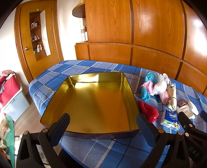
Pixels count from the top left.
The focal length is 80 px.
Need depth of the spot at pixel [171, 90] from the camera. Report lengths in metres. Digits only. 0.231
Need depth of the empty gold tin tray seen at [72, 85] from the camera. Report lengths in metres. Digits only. 0.387
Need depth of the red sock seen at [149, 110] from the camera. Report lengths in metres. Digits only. 0.203
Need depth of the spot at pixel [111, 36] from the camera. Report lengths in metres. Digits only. 0.485
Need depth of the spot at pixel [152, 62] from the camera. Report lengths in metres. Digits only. 0.451
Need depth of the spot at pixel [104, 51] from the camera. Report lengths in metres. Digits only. 0.592
